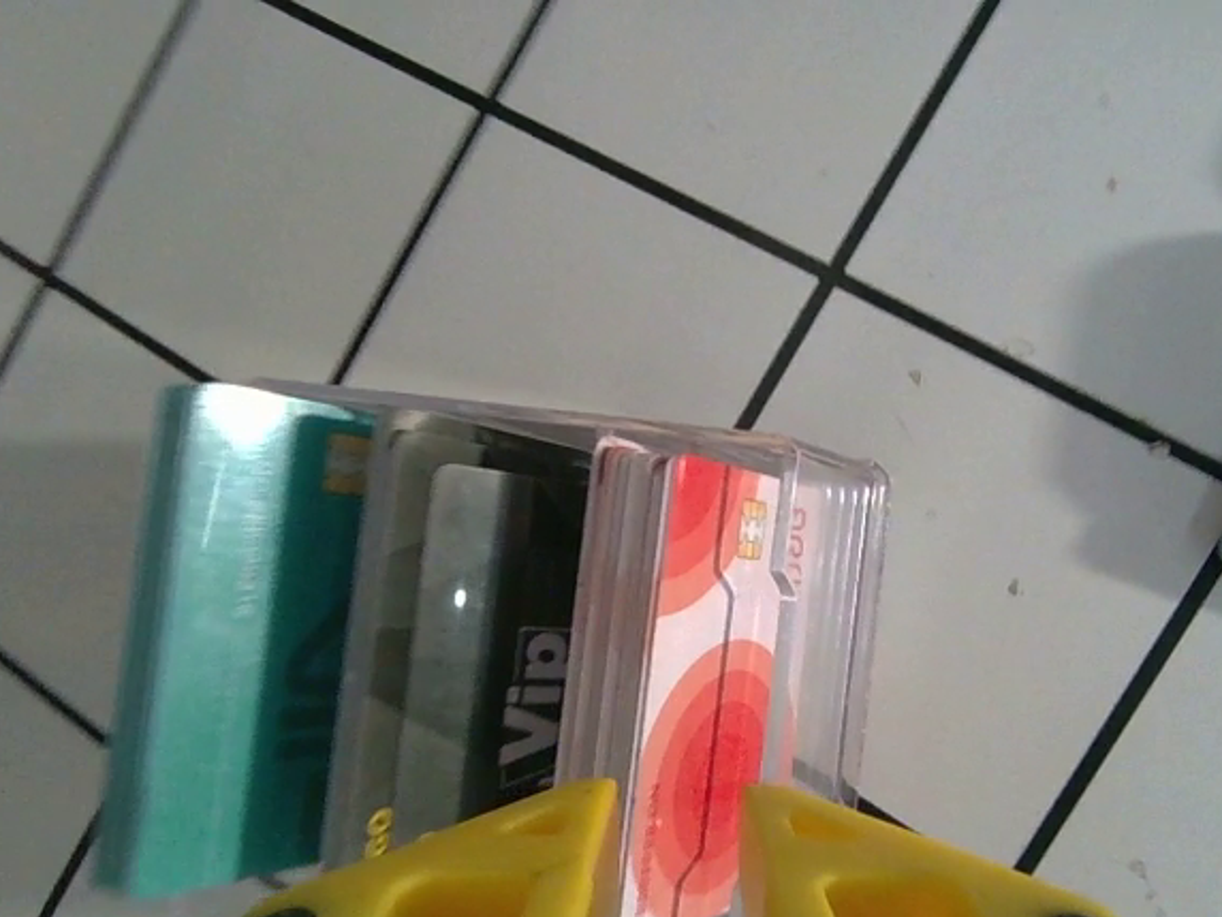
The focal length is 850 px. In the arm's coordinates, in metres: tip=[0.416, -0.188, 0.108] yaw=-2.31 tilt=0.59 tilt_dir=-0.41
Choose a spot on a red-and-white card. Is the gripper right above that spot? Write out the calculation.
Red-and-white card: at (723, 685)
Where the gripper would land: (748, 738)
Error right in the image ≈ -0.004 m
Error up in the image ≈ 0.010 m
Image right, in the arm's axes = (cos(yaw), sin(yaw)) = (cos(-2.31), sin(-2.31)) = (-0.674, -0.739)
Image up, in the arm's axes = (-sin(yaw), cos(yaw)) = (0.739, -0.674)
Move = error right · image right + error up · image up = -0.004 · (-0.674, -0.739) + 0.010 · (0.739, -0.674) = (0.010, -0.004) m
Goal = tip + move = (0.416, -0.188) + (0.010, -0.004) = (0.426, -0.192) m
Length of the move = √(0.010² + (-0.004)²) = 0.011 m
Lined up (within 0.02 m)? 0.011 < 0.02, so yes
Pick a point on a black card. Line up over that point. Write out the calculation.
Black card: at (488, 642)
Where the gripper would land: (748, 738)
Error right in the image ≈ -0.044 m
Error up in the image ≈ 0.018 m
Image right, in the arm's axes = (cos(yaw), sin(yaw)) = (cos(-2.31), sin(-2.31)) = (-0.674, -0.739)
Image up, in the arm's axes = (-sin(yaw), cos(yaw)) = (0.739, -0.674)
Move = error right · image right + error up · image up = -0.044 · (-0.674, -0.739) + 0.018 · (0.739, -0.674) = (0.043, 0.020) m
Goal = tip + move = (0.416, -0.188) + (0.043, 0.020) = (0.459, -0.168) m
Length of the move = √(0.043² + 0.020²) = 0.047 m
Lined up to begin with (within 0.02 m)? 0.047 ≥ 0.02, so no
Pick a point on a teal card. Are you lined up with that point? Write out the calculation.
Teal card: at (212, 642)
Where the gripper would land: (748, 738)
Error right in the image ≈ -0.086 m
Error up in the image ≈ 0.018 m
Image right, in the arm's axes = (cos(yaw), sin(yaw)) = (cos(-2.31), sin(-2.31)) = (-0.674, -0.739)
Image up, in the arm's axes = (-sin(yaw), cos(yaw)) = (0.739, -0.674)
Move = error right · image right + error up · image up = -0.086 · (-0.674, -0.739) + 0.018 · (0.739, -0.674) = (0.071, 0.051) m
Goal = tip + move = (0.416, -0.188) + (0.071, 0.051) = (0.487, -0.137) m
Length of the move = √(0.071² + 0.051²) = 0.087 m
Lined up (within 0.02 m)? 0.087 ≥ 0.02, so no
